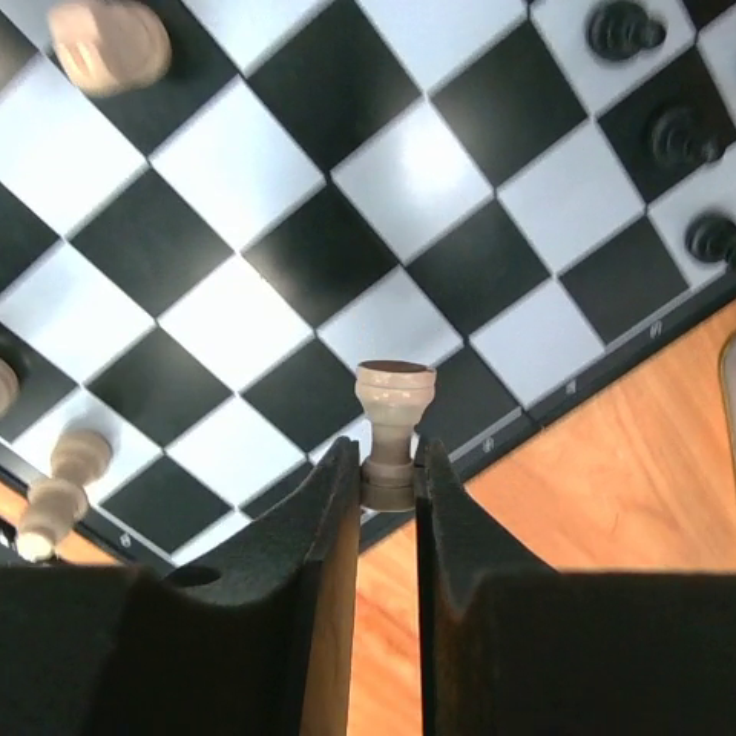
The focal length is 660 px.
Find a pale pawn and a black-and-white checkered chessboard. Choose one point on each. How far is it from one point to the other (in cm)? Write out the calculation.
Pale pawn: at (82, 451), depth: about 19.3 cm
Black-and-white checkered chessboard: at (376, 190), depth: about 17.5 cm
Difference across the image: about 11.3 cm
Depth difference = 19.3 - 17.5 = 1.8 cm
Straight-line distance = sqrt(difference across the image^2 + depth difference^2) = sqrt(11.3^2 + 1.8^2) = 11.4 cm
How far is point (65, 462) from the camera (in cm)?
18.9
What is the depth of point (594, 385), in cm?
21.3
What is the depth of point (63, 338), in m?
0.185
